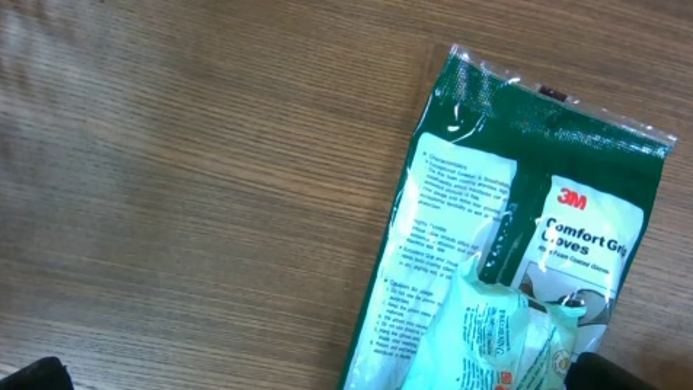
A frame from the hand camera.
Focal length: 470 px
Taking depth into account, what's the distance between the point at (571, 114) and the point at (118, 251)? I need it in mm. ~249 millimeters
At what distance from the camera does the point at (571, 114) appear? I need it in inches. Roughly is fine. ~10 inches
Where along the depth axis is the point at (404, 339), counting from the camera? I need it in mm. ~237 millimeters
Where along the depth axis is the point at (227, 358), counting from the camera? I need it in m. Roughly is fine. ~0.24 meters
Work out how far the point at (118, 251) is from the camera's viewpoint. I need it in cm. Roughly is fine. ~24 centimeters
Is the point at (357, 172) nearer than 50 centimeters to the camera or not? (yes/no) yes
